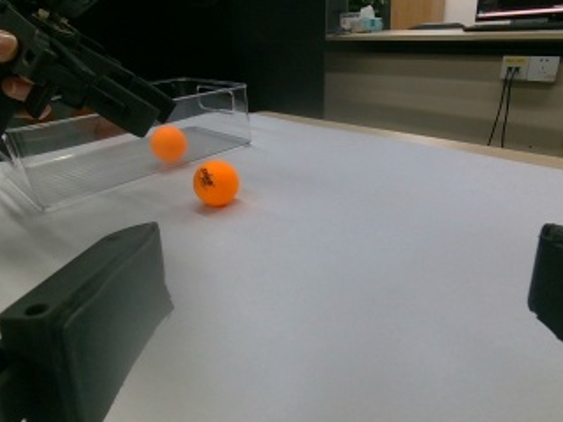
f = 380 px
camera to the spot at pixel (419, 315) distance pls Approx. 20 centimeters
does the camera sit more than 67 centimeters from the spot at pixel (558, 215)
Reply YES or NO. NO
Estimate how far from the lens the spot at pixel (391, 273) is. Approx. 24 centimeters
Which of the spot at pixel (206, 389) and the spot at pixel (254, 169) is the camera farther from? The spot at pixel (254, 169)
